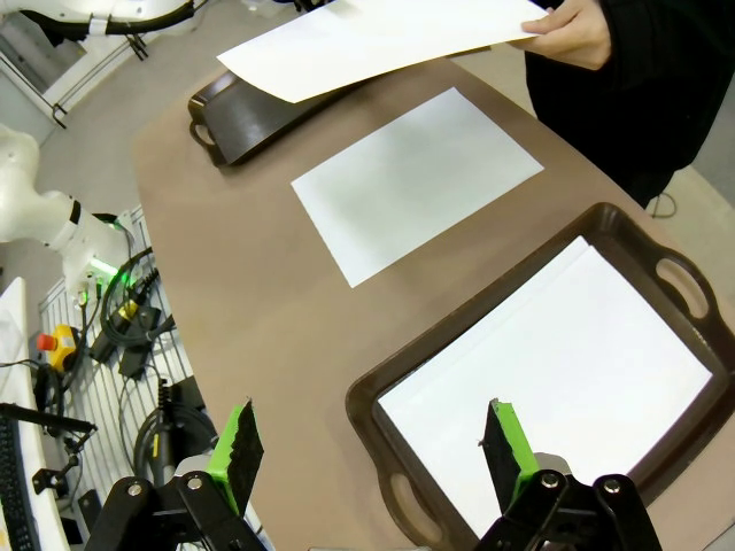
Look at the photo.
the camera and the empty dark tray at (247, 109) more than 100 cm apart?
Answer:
no
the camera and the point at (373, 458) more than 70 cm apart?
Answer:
no
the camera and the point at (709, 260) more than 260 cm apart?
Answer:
no
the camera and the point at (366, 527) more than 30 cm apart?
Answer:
yes
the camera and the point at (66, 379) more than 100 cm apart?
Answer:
no
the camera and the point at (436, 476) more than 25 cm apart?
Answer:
yes
